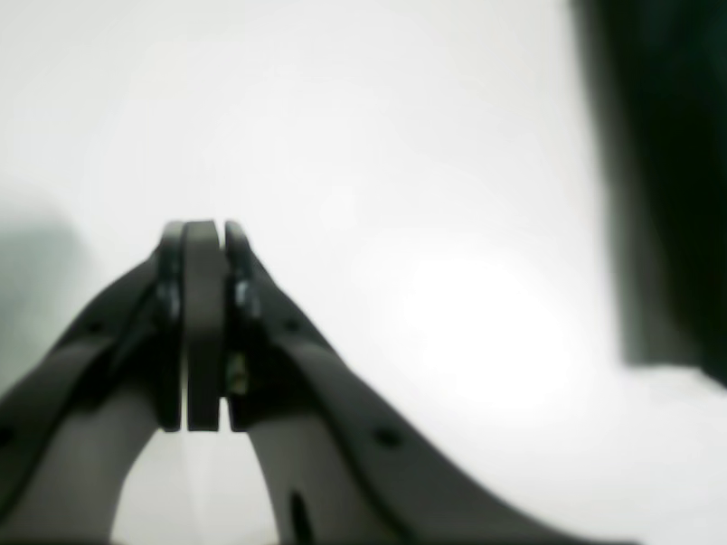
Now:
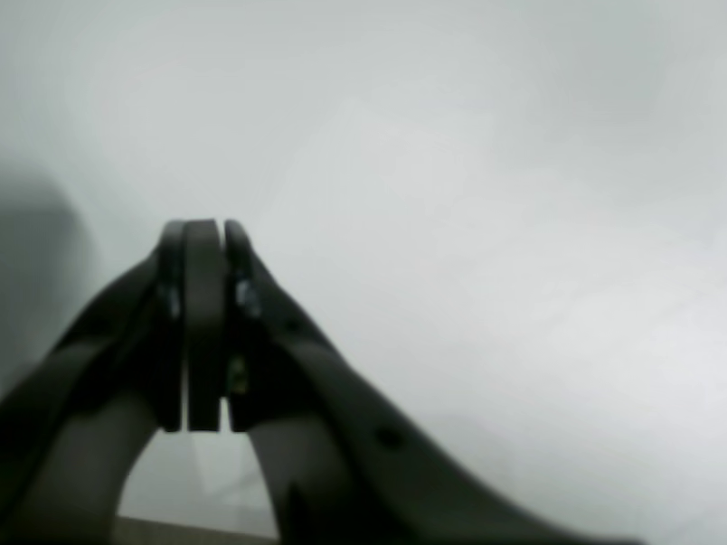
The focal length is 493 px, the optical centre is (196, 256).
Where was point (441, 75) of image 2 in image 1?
[146, 201]
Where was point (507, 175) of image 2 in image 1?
hidden
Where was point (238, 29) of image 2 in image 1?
out of view
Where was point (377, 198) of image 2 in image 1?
hidden
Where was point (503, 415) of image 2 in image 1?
[253, 535]
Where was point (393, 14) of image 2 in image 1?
[94, 146]
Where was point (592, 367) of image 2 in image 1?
hidden
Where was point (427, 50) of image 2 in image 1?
[129, 178]
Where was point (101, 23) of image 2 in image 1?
out of view
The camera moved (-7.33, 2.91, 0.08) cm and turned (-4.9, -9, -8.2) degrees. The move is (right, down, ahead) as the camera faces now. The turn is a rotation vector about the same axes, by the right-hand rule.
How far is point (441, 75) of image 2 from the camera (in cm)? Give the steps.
Same point in image 1: (146, 201)
Lens distortion: small
With the camera's turn undone = (146, 201) rotated by (4.9, 9, 8.2) degrees = (235, 157)
Parallax in x = 235 - 441 = -206 px
Pixels from centre = 235 - 196 = 39 px
Depth = (focal length × move right - pixels from centre × move ahead) / parallax = (493 × (-7.33) - 39 × 0.08) / (-206) = (-3613.69 - 3.12) / (-206) = -3616.81 / (-206) = 17.6 cm
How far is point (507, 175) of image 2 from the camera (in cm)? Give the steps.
Same point in image 1: hidden, so can't triangulate
Depth ≈ 16.9 cm
